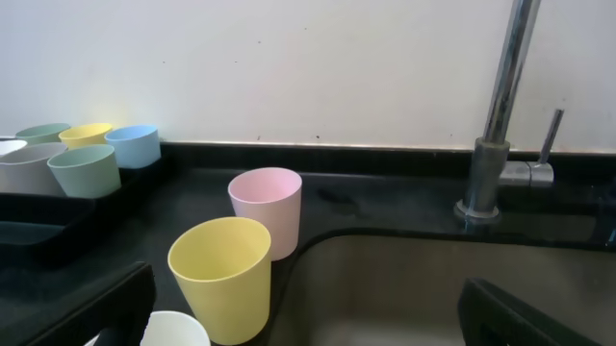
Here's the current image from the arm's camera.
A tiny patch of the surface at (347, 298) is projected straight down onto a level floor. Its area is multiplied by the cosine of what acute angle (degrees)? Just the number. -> 2
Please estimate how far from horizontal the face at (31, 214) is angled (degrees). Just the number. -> 87
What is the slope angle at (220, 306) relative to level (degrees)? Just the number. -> 86
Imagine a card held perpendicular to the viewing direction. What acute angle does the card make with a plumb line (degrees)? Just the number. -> 27
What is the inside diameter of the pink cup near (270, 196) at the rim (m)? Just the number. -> 0.07
